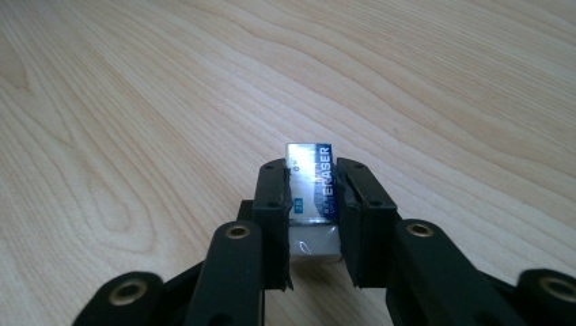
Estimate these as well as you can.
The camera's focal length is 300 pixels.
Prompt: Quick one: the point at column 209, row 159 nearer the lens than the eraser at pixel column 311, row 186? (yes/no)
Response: No.

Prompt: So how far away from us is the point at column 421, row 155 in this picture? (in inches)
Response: About 4.9 inches.

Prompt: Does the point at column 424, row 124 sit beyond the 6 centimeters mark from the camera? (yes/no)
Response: Yes.

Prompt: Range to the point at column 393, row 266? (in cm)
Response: About 6.9 centimeters.

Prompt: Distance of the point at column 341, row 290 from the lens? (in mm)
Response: About 98 millimeters.

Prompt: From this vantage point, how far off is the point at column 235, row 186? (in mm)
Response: About 119 millimeters.

